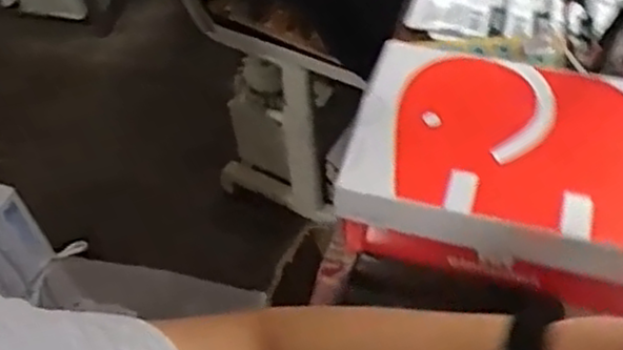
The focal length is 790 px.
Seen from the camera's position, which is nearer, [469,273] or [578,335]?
[578,335]

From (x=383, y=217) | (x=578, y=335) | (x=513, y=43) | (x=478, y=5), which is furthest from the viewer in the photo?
(x=478, y=5)

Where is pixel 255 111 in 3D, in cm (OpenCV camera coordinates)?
(-9.6, -10.7, 133.2)

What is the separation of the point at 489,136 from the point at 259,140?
82.0cm

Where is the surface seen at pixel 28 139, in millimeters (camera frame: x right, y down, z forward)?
(-646, -82, 1794)

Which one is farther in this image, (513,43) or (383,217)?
(513,43)

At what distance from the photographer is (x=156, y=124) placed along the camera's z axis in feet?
5.98

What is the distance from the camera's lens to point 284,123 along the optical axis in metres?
1.29

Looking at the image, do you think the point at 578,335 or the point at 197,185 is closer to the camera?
the point at 578,335

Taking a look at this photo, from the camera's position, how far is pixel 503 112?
23.89 inches

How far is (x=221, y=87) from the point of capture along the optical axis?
1.84m

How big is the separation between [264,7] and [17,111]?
96.7 centimetres

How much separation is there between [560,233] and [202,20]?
831 mm

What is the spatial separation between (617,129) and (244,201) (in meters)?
1.04

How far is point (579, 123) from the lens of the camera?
59.7 cm

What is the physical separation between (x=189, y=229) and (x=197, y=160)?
0.18 metres

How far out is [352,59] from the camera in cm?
113.1

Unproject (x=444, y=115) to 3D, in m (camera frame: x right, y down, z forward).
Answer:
(0.104, -0.047, 0.611)

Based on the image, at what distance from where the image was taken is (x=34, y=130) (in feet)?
5.96

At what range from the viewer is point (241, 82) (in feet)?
4.65

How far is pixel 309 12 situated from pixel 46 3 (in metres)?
0.98

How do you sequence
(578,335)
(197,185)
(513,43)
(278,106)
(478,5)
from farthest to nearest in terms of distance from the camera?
1. (197,185)
2. (278,106)
3. (478,5)
4. (513,43)
5. (578,335)

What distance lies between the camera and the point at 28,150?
69.37 inches
